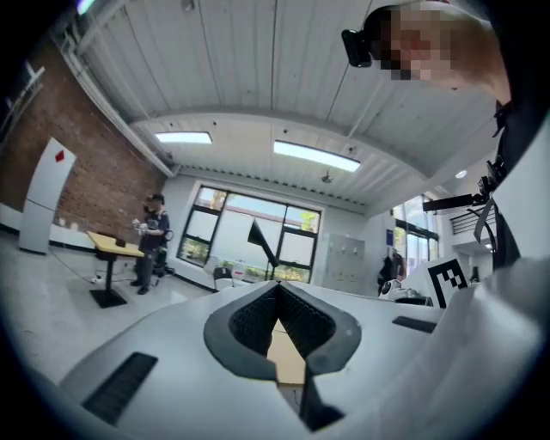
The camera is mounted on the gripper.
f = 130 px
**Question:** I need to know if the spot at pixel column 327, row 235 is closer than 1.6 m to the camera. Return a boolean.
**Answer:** False

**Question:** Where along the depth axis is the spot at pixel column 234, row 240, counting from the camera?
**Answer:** ~3.13 m.

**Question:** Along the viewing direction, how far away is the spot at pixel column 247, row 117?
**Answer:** ~1.35 m.

